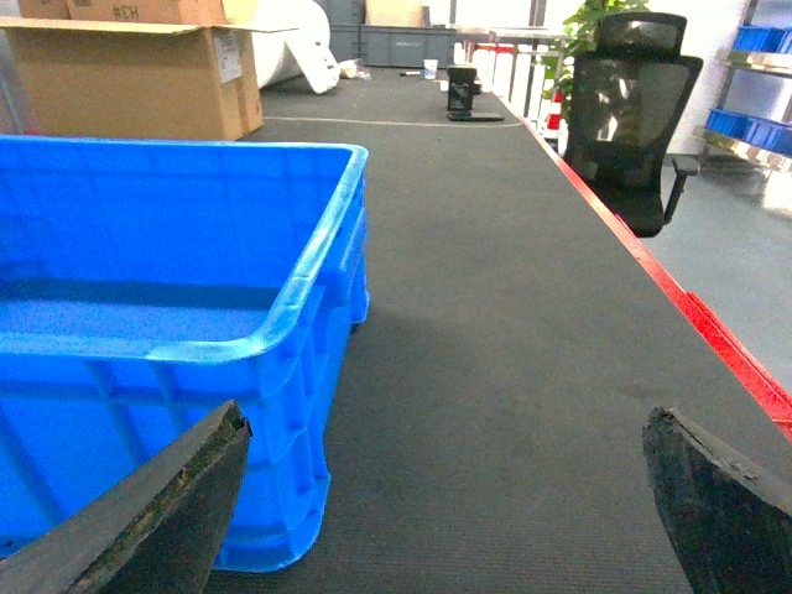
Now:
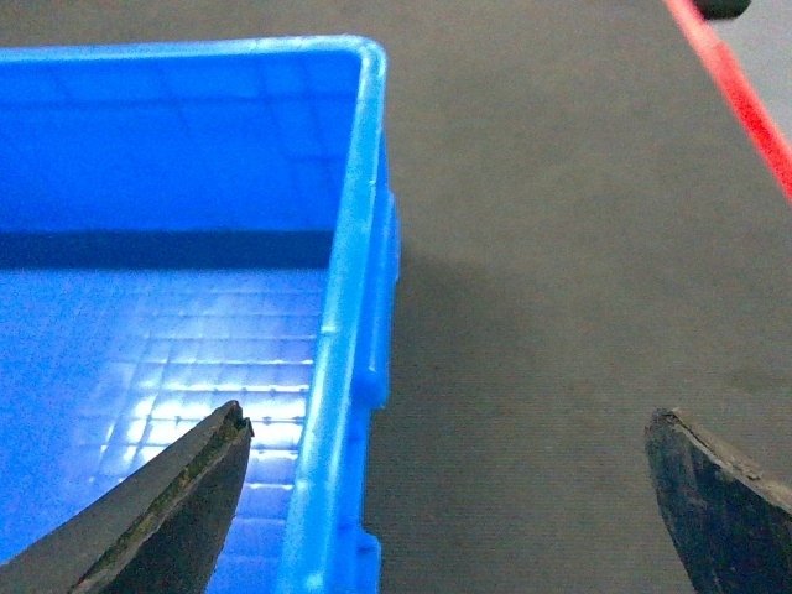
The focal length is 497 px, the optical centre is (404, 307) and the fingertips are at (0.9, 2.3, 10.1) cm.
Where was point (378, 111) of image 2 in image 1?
[356, 179]
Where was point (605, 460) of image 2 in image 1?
[522, 436]
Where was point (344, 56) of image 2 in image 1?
[342, 151]
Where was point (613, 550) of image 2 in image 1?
[524, 493]
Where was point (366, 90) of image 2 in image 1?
[352, 166]
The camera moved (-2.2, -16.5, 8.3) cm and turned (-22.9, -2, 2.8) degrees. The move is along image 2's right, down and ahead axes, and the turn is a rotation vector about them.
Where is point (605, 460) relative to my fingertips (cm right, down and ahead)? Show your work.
Match in image 1: (522, 436)
Lens distortion: small
With the camera's turn undone = (522, 436) rotated by (22.9, 2, -2.8) degrees = (539, 228)
Shift in y = 228 - 460 = -232 px
Pixels from centre = 228 - 307 = -79 px
Depth = (focal length * move down - pixels from centre * move ahead) / shift = (497 * (-16.5) - (-79) * 8.3) / (-232) = (-8200.5 - (-655.7)) / (-232) = -7544.8 / (-232) = 32.5 cm
Right of the camera: about 13.2 cm
Down from the camera: about 10.2 cm
Offset = (right, down, depth) - fingertips = (13.2, 10.2, 32.5) - (0.9, 2.3, 10.1) = (12.3, 7.9, 22.4) cm
Would closing now pinch that exact spot? no
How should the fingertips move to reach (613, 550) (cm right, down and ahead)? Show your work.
Match in image 1: (524, 493)
Lens distortion: small
With the camera's turn undone = (524, 493) rotated by (22.9, 2, -2.8) degrees = (539, 281)
Shift in y = 281 - 550 = -269 px
Pixels from centre = 281 - 307 = -26 px
Depth = (focal length * move down - pixels from centre * move ahead) / shift = (497 * (-16.5) - (-26) * 8.3) / (-269) = (-8200.5 - (-215.8)) / (-269) = -7984.7 / (-269) = 29.7 cm
Right of the camera: about 12.6 cm
Down from the camera: about 14.7 cm
Offset = (right, down, depth) - fingertips = (12.6, 14.7, 29.7) - (0.9, 2.3, 10.1) = (11.7, 12.4, 19.6) cm
Would closing now pinch that exact spot? no
